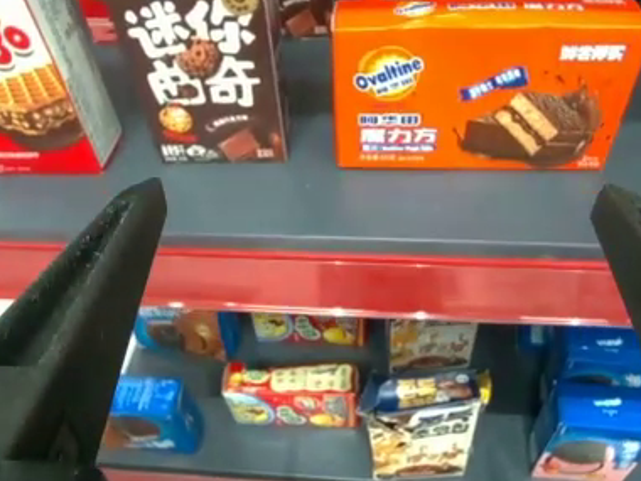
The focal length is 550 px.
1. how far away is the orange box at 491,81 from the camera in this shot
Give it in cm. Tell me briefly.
31.3 centimetres or so.
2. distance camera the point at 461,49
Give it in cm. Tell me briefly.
It's about 30.0 centimetres away.
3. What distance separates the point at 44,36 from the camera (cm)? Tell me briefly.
Maybe 31.1 centimetres.
